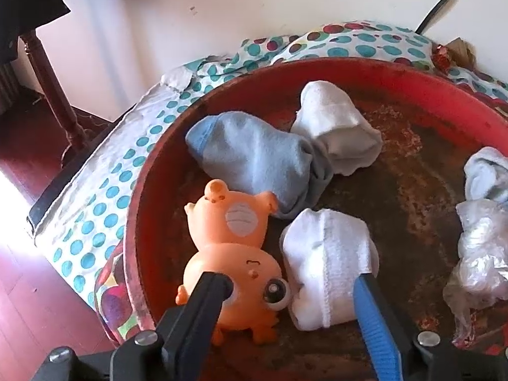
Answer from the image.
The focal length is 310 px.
The object referred to as the white sock seen at column 329, row 120 is roughly 3in long.
In the depth comparison of the white sock seen at column 329, row 120 and the orange toy seen at column 260, row 294, the closer one is the orange toy.
